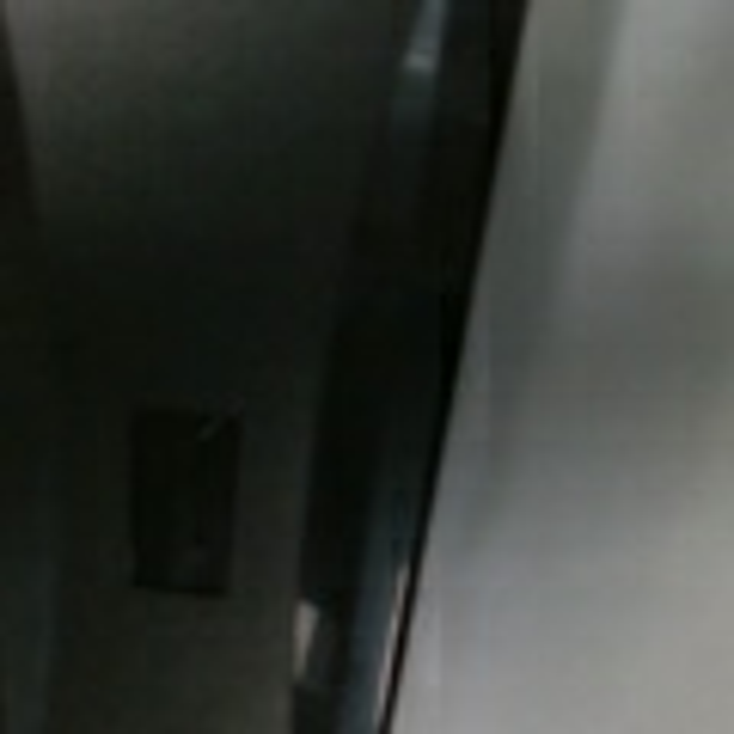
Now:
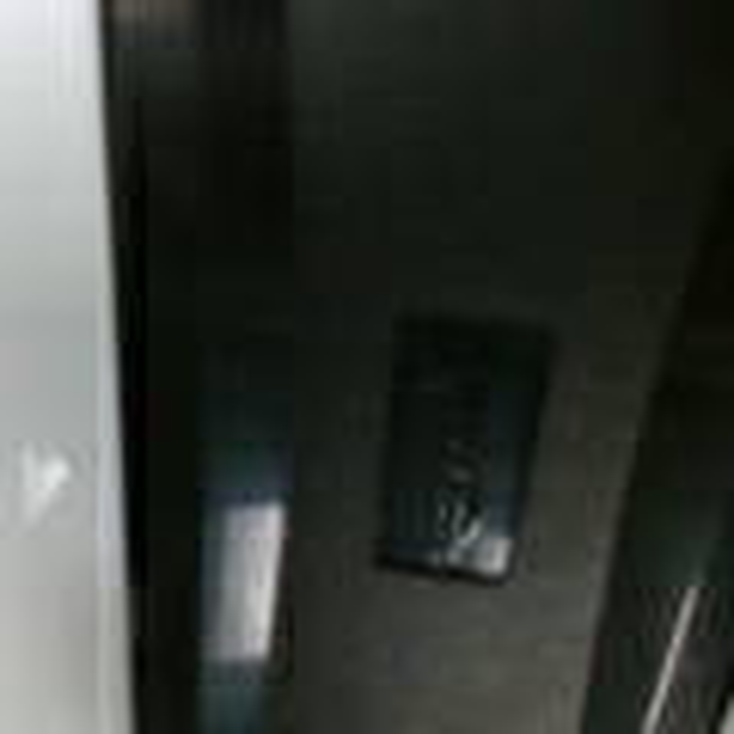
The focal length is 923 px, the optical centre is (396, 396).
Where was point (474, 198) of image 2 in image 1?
[176, 329]
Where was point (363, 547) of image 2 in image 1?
[119, 573]
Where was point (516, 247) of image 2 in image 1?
[209, 362]
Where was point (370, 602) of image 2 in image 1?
[127, 614]
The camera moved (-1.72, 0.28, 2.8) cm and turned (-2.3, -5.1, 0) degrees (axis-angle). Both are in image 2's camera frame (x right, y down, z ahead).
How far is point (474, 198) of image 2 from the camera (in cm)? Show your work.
Match in image 1: (176, 329)
Lens distortion: small
Corrected for the turn = (176, 329) rotated by (2.3, 5.1, 0) degrees = (261, 293)
Disparity in x = 261 - 474 = -213 px
Pixels from centre = 261 - 396 = -135 px
Depth = (focal length * move right - pixels from centre * move ahead) / disparity = (923 * (-1.72) - (-135) * 2.8) / (-213) = (-1587.56 - (-378)) / (-213) = -1209.56 / (-213) = 5.7 cm
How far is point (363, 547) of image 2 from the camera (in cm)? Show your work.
Match in image 1: (119, 573)
Lens distortion: small
Corrected for the turn = (119, 573) rotated by (2.3, 5.1, 0) degrees = (208, 531)
Disparity in x = 208 - 363 = -155 px
Pixels from centre = 208 - 396 = -188 px
Depth = (focal length * move right - pixels from centre * move ahead) / disparity = (923 * (-1.72) - (-188) * 2.8) / (-155) = (-1587.56 - (-526.4)) / (-155) = -1061.16 / (-155) = 6.8 cm
